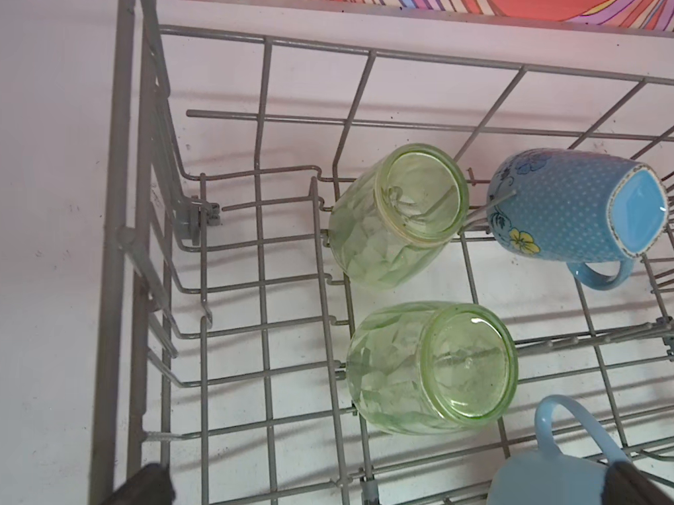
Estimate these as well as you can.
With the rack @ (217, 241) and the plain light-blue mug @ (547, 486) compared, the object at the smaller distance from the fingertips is the plain light-blue mug.
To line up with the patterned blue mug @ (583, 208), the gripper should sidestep right.
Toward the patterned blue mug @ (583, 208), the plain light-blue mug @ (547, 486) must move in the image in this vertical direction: up.
